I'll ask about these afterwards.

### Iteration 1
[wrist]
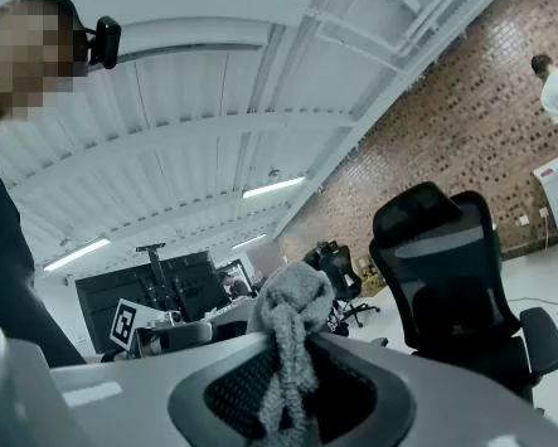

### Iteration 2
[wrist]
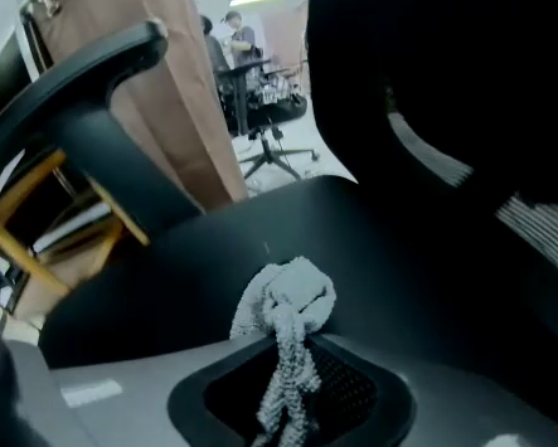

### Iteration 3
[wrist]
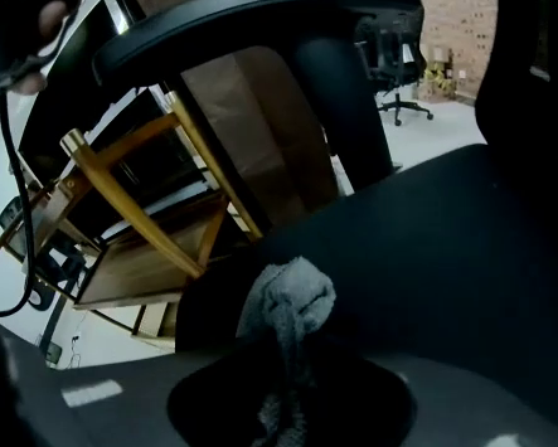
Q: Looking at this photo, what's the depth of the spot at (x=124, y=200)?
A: 0.20 meters
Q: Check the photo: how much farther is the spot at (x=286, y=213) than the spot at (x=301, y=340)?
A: 0.51 meters
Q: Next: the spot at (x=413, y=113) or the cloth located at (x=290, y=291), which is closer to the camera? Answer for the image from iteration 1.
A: the cloth located at (x=290, y=291)
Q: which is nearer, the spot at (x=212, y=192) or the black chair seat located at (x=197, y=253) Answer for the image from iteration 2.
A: the black chair seat located at (x=197, y=253)
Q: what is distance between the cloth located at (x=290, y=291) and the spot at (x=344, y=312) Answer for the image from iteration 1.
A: 2.91 meters
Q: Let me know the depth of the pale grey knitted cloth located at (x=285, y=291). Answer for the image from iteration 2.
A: 0.11 meters
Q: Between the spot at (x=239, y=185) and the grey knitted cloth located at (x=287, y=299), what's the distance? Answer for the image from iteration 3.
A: 0.44 meters
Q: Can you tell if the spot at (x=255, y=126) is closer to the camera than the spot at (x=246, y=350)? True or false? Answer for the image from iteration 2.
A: false
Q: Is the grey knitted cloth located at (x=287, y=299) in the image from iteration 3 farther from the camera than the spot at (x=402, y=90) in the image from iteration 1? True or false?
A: false
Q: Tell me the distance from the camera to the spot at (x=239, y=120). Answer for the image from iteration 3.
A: 0.42 meters
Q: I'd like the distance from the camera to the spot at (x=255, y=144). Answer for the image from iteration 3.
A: 0.46 meters
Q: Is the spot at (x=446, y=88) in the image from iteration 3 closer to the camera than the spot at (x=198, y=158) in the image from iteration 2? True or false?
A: false
